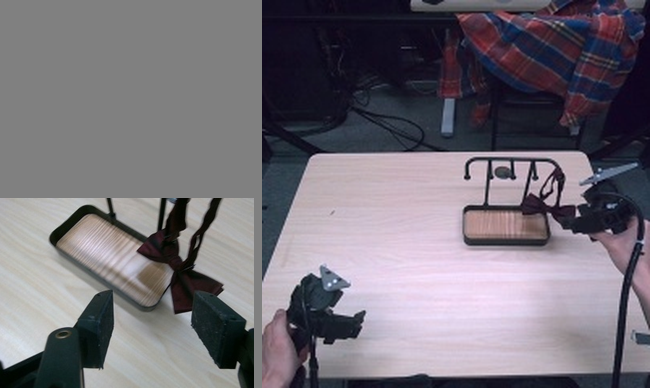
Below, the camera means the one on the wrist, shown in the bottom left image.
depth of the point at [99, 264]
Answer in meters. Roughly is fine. About 0.28 m
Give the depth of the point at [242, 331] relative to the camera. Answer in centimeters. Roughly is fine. About 7 cm
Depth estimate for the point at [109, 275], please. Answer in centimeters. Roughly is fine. About 27 cm
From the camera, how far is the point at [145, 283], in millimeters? About 267 mm
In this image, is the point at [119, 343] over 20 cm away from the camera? Yes
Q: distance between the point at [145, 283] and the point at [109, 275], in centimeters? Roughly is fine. About 6 cm
